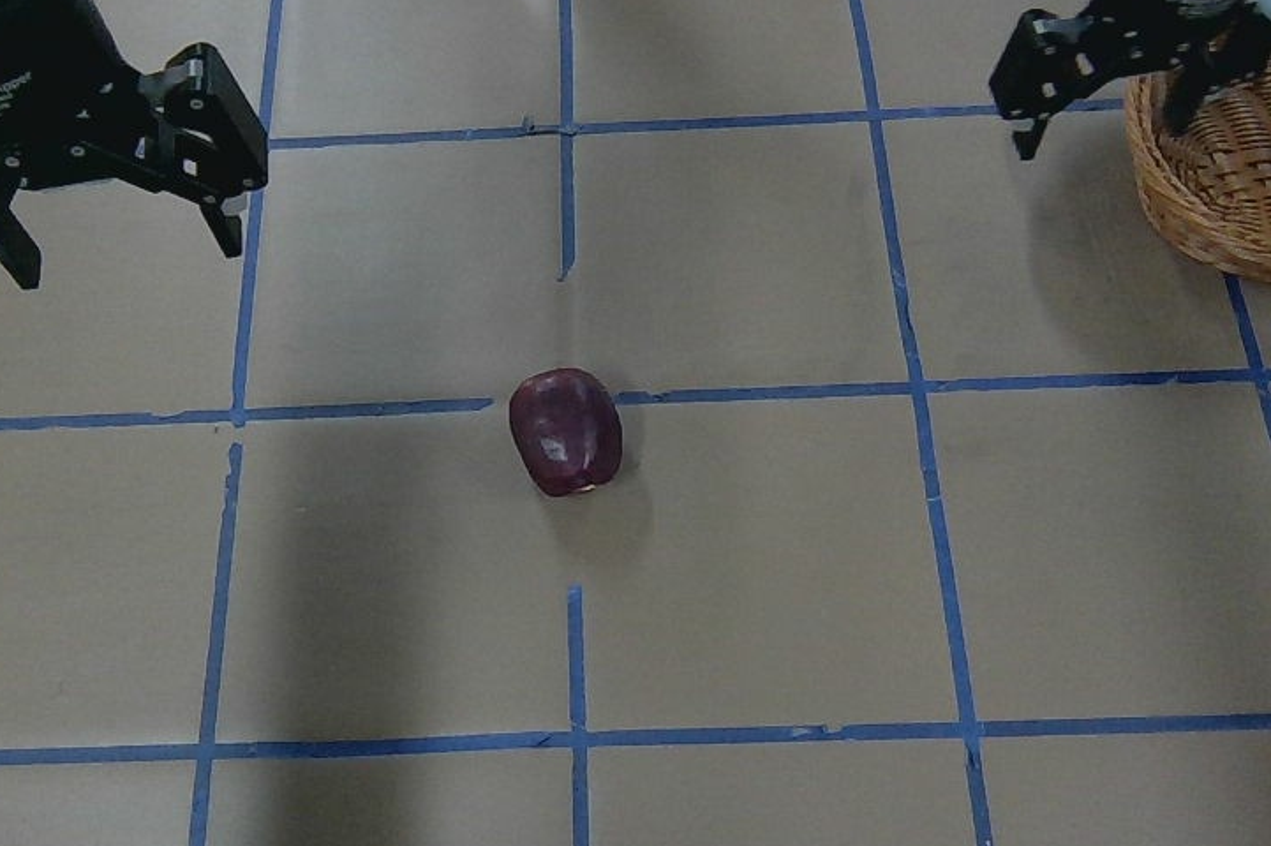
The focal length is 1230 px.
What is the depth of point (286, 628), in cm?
82.8
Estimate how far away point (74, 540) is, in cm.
86.0
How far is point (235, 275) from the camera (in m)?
0.942
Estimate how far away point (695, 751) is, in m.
0.776
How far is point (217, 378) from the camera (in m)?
0.908
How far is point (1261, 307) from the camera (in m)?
0.889
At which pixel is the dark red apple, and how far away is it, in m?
(564, 423), 0.802 m
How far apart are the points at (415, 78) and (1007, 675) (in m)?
0.639
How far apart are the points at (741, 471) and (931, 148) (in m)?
0.309
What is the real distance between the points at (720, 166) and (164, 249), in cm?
43.5
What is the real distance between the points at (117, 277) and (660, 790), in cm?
55.7
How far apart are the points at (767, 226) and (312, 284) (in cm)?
35.0
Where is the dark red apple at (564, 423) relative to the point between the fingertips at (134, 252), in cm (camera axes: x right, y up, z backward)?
19.7, -7.7, -25.0
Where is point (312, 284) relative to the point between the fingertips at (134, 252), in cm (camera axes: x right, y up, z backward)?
0.7, 2.8, -38.7
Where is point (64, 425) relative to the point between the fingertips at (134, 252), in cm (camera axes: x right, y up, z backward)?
-16.6, -7.9, -34.5
